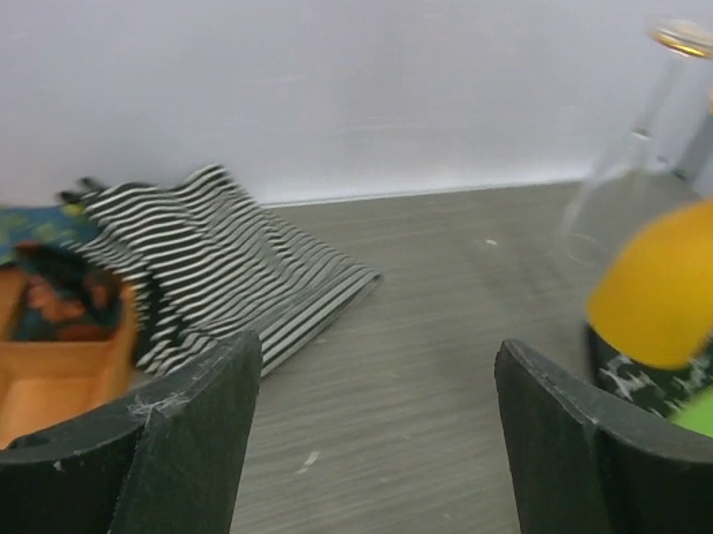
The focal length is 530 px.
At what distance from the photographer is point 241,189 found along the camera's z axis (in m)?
0.64

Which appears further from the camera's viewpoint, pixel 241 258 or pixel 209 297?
pixel 241 258

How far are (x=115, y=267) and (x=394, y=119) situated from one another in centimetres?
36.0

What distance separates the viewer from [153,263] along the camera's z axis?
0.49 meters

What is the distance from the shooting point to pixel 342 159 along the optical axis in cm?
66.5

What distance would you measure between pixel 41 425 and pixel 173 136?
31.7 centimetres

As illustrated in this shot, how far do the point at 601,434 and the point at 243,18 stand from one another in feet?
1.77

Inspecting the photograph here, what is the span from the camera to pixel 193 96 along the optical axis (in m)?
0.56

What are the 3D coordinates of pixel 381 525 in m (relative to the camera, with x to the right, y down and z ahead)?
(0.018, 0.191, 0.383)

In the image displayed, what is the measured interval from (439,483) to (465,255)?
287 millimetres

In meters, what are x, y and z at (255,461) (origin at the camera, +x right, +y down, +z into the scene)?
(-0.078, 0.152, 0.409)

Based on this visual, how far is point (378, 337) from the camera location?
51.4 cm

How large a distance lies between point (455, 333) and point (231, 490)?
0.43 meters

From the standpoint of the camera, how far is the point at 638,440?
73 mm

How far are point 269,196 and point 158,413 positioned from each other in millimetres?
597

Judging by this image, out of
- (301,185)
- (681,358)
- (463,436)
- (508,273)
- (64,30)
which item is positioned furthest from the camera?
(301,185)

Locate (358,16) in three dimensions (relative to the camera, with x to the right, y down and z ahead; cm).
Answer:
(0.3, -25.7, 55.2)

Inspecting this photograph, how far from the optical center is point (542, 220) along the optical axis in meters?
0.69

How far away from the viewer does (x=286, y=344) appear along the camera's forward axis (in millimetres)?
472

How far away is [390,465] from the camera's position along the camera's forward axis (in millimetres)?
417

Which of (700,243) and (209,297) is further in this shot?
(209,297)

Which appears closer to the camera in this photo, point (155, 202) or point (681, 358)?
point (681, 358)

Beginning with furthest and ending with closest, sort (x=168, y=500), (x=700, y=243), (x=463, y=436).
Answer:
(x=463, y=436) → (x=700, y=243) → (x=168, y=500)
